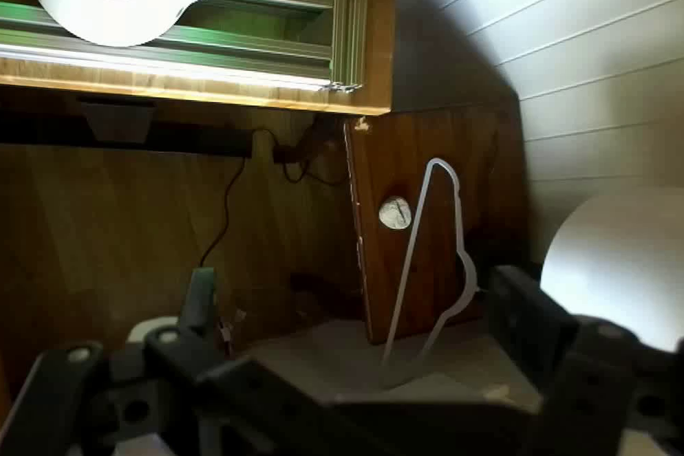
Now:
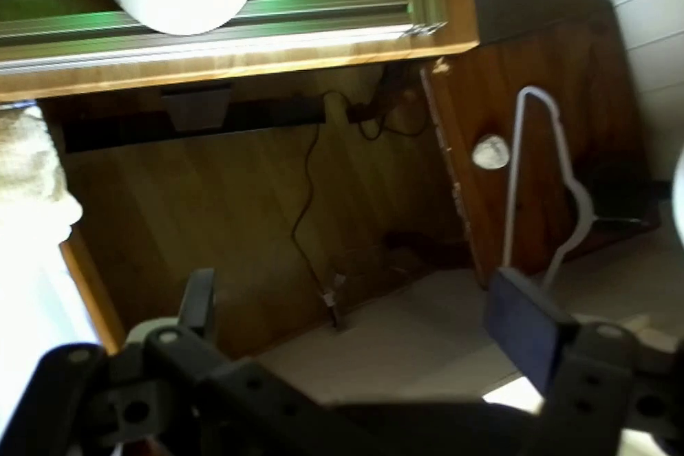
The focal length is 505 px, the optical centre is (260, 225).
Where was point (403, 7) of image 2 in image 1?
[326, 62]
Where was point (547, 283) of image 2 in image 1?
[429, 344]
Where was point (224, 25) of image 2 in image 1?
[147, 43]
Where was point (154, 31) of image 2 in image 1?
[71, 35]
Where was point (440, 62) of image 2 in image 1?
[362, 120]
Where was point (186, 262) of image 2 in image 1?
[86, 275]
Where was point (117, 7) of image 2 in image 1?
[36, 2]
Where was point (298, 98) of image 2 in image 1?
[228, 129]
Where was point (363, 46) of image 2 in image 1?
[283, 92]
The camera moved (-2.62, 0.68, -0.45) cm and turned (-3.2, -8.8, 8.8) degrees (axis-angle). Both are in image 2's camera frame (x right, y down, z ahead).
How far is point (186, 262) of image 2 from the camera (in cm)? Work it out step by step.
In image 1: (86, 275)
Lens distortion: small
Corrected for the turn = (86, 275) rotated by (3.2, 8.8, -8.8) degrees = (176, 264)
Shift in x = 176 − 186 = -10 px
Pixels from centre = 176 − 260 = -84 px
Depth = (focal length × move right − pixels from centre × move ahead) / shift = (505 × (-2.62) − (-84) × (-0.45)) / (-10) = (-1323.1 − 37.8) / (-10) = -1360.9 / (-10) = 136.1 cm
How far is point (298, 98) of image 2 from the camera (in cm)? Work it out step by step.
In image 1: (228, 129)
Lens distortion: small
Corrected for the turn = (228, 129) rotated by (3.2, 8.8, -8.8) degrees = (289, 100)
Shift in x = 289 − 298 = -9 px, too small to triangulate
Depth ≈ 132.3 cm
